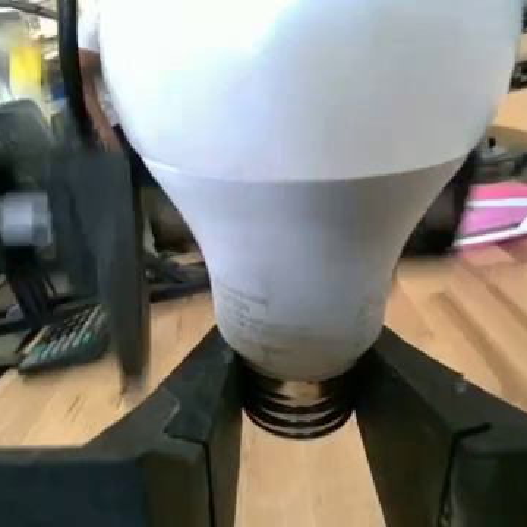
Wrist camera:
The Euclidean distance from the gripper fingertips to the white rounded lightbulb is 67 mm.
